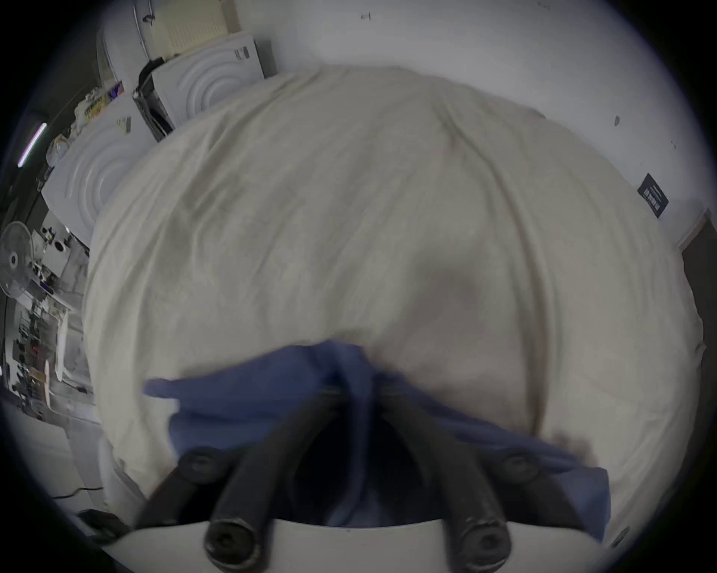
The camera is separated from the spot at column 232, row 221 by 160 mm.
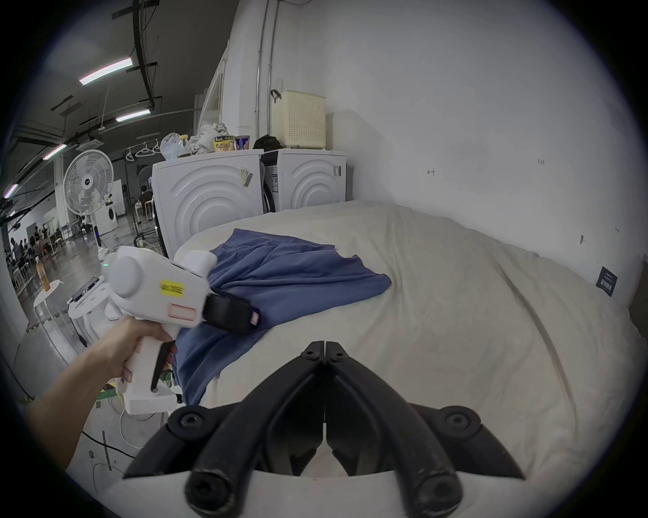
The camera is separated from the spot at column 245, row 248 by 489 mm.
